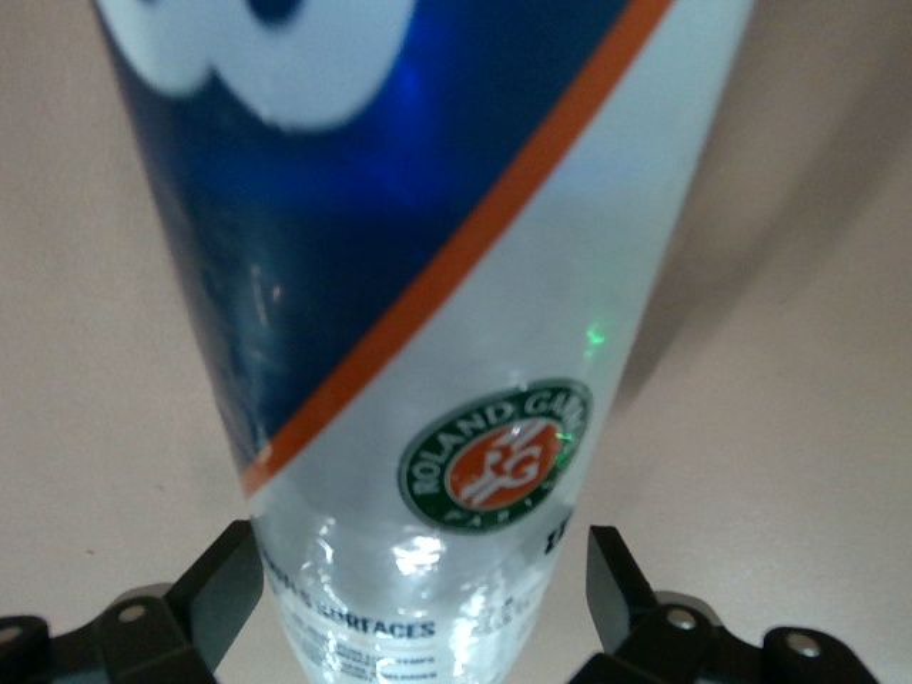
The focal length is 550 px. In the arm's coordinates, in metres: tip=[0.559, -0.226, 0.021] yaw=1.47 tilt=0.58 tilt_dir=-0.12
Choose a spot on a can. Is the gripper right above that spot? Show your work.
Can: at (428, 285)
Spot straight below the gripper: (425, 556)
Offset right in the picture ≈ 0.008 m
Offset up in the picture ≈ 0.101 m
Picture right, in the arm's axes = (cos(yaw), sin(yaw)) = (cos(1.47), sin(1.47)) = (0.101, 0.995)
Picture up, in the arm's axes = (-sin(yaw), cos(yaw)) = (-0.995, 0.101)
Move = offset right × picture right + offset up × picture up = 0.008 × (0.101, 0.995) + 0.101 × (-0.995, 0.101) = (-0.100, 0.018) m
New position = tip + move = (0.559, -0.226) + (-0.100, 0.018) = (0.459, -0.208) m
Length of the move = √((-0.100)² + 0.018²) = 0.102 m
Lined up (within 0.02 m)? 0.102 ≥ 0.02, so no
